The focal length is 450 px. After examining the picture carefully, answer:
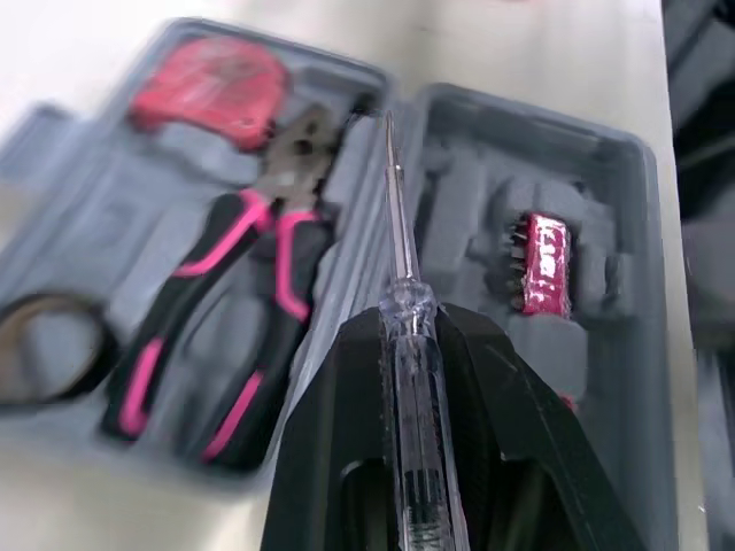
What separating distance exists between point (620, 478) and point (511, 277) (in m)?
0.081

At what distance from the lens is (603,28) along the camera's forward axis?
0.283 meters

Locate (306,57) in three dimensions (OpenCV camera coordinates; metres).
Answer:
(-0.031, -0.107, 0.223)

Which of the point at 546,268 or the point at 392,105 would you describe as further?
the point at 392,105

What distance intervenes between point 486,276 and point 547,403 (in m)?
0.125

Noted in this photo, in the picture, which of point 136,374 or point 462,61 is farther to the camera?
point 462,61

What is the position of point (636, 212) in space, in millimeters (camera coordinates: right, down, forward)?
(120, -28, 202)

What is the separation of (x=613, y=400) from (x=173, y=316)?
16.2 cm

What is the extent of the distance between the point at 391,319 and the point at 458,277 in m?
0.100

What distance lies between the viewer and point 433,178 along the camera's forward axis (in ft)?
0.666

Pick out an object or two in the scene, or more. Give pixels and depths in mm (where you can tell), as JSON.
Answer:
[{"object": "pink bit holder", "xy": [542, 263], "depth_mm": 182}, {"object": "clear-handled screwdriver", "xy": [402, 310]}]

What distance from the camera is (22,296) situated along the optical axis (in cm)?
15.8

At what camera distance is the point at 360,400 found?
66 mm

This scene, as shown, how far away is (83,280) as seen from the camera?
6.46 inches

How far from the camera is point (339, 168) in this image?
196 mm

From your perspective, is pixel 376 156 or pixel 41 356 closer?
pixel 41 356

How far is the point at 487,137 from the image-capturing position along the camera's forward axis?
221 mm

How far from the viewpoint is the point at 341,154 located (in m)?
0.199
